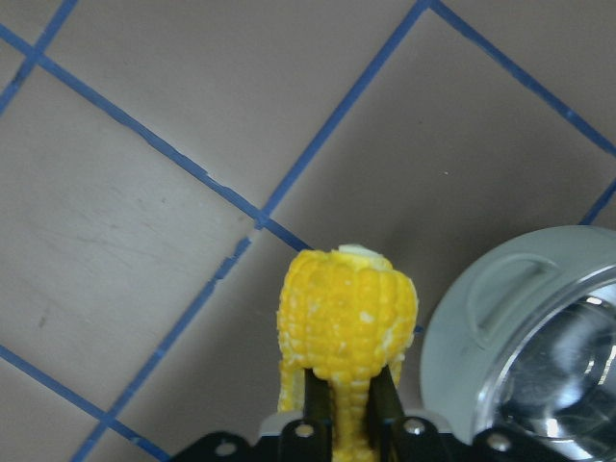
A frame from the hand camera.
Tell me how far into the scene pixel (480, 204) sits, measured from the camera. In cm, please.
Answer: roughly 40.7 cm
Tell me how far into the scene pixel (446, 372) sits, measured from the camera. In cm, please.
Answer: roughly 34.0 cm
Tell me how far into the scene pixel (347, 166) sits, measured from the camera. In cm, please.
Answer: roughly 39.8 cm
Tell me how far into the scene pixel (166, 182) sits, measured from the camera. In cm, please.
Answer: roughly 39.3 cm
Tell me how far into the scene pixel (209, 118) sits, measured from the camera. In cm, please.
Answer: roughly 38.8 cm
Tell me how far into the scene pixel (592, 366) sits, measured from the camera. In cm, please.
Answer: roughly 39.1 cm
